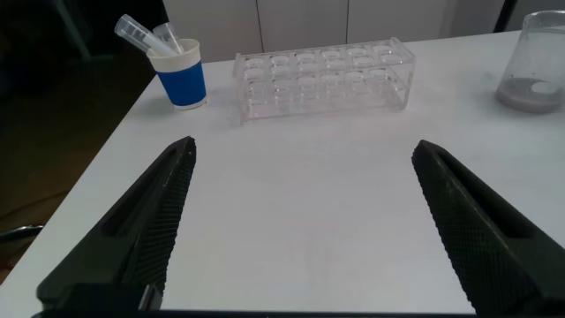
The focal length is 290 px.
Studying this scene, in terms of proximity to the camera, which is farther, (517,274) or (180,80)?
(180,80)

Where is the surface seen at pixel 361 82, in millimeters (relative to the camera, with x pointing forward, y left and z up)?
(394, -116, 104)

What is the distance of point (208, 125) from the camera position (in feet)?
1.39

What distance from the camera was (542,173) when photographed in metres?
0.29

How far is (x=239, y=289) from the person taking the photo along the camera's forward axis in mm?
233

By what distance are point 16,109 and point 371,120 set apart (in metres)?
3.00

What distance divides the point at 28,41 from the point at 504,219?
3710 mm

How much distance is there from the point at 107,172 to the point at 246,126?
0.626ft

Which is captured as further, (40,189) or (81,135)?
(81,135)

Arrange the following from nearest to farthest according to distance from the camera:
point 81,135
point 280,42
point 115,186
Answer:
1. point 115,186
2. point 280,42
3. point 81,135

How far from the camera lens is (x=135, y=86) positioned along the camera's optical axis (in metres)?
2.42

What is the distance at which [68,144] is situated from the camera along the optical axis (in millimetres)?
1880

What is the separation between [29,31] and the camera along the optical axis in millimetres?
2652

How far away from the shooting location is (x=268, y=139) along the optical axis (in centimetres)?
38.3

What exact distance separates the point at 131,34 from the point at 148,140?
148 mm

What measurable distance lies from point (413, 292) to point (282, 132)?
9.50 inches

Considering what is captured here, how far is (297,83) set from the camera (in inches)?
15.38

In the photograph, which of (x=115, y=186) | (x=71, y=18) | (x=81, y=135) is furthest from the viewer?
(x=71, y=18)

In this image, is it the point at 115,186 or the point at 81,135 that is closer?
the point at 115,186

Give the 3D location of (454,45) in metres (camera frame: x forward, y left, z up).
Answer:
(0.551, -0.344, 0.220)

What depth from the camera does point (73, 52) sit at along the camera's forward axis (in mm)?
2979

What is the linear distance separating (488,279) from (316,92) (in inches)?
13.74

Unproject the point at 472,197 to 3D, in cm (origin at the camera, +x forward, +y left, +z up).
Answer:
(8.7, -6.0, -1.2)
